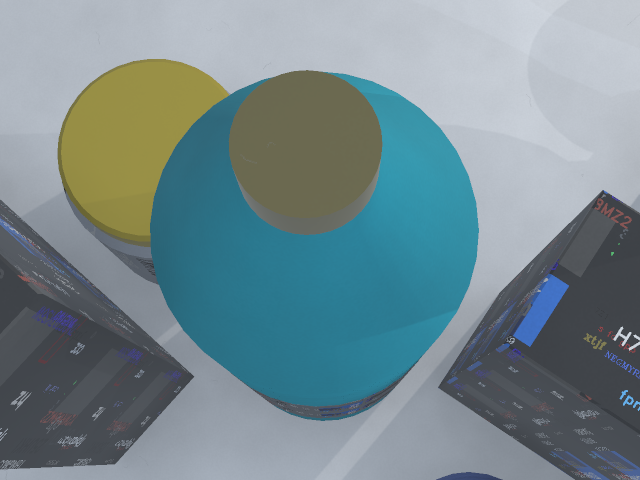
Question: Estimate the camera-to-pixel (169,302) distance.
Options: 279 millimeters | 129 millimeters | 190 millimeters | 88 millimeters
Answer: 279 millimeters

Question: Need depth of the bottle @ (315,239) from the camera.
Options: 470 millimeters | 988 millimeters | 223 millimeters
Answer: 223 millimeters

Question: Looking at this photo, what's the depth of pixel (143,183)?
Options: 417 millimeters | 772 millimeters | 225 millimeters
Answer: 417 millimeters

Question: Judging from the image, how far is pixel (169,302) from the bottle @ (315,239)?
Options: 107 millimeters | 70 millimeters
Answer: 70 millimeters

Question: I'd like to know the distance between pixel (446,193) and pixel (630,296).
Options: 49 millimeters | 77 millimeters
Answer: 77 millimeters

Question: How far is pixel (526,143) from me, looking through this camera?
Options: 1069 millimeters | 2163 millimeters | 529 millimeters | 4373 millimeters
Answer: 529 millimeters

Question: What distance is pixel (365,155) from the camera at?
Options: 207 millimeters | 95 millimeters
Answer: 207 millimeters

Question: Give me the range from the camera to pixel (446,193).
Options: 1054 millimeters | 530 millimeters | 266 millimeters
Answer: 266 millimeters

